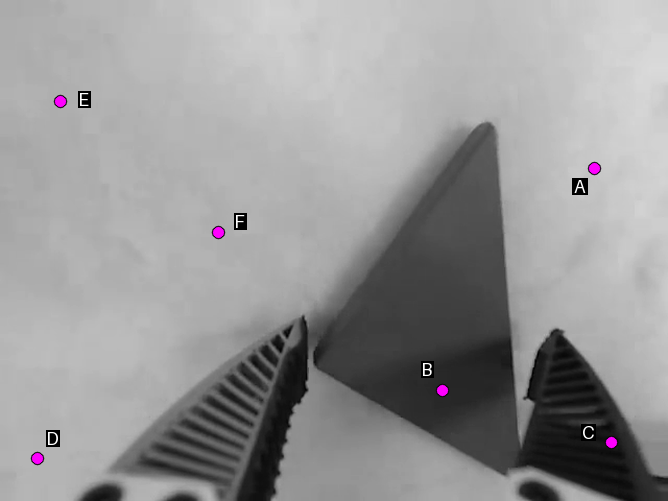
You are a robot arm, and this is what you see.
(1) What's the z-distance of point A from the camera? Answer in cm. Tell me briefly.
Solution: Roughly 12.5cm from the viewpoint.
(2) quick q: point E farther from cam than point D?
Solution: No
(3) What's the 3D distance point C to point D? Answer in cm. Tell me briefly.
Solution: The distance is about 14.8cm.
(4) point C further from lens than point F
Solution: No
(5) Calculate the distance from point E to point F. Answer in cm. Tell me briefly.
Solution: Approximately 4.6cm.
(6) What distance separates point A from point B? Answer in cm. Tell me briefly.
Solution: About 7.1cm.
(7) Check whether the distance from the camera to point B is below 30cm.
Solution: Yes
